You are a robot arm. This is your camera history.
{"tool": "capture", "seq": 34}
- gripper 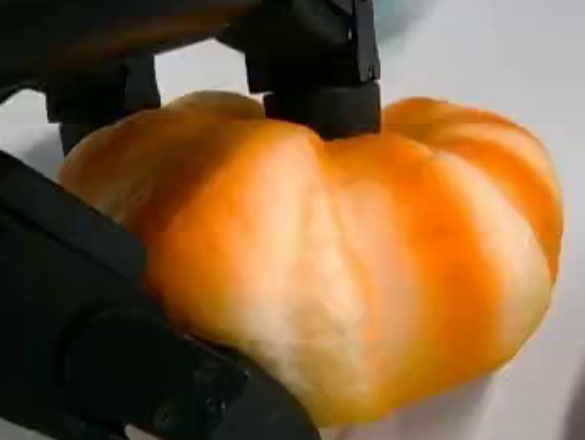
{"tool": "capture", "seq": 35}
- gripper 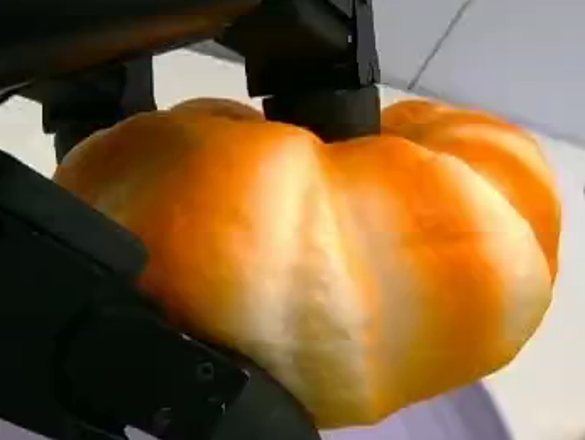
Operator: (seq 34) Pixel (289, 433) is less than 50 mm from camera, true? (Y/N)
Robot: N
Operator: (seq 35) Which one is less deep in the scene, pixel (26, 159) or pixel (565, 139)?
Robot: pixel (26, 159)
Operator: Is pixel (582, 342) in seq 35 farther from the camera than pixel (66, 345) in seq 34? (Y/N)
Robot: Y
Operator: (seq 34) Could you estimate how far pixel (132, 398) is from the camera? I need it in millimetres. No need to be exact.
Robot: ~89 mm
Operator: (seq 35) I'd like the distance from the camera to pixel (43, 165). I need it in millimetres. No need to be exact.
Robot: ~307 mm
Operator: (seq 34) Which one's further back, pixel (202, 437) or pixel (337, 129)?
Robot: pixel (337, 129)
